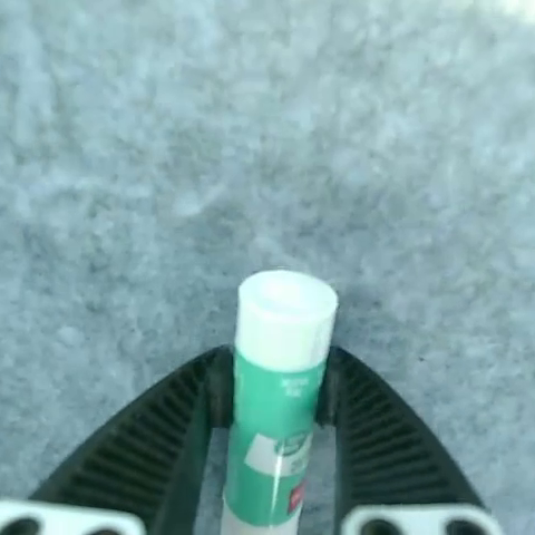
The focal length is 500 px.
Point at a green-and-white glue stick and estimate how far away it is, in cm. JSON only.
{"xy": [284, 323], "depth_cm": 9.4}
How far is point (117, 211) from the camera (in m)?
0.103
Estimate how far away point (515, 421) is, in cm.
12.7
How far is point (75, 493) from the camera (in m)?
0.080
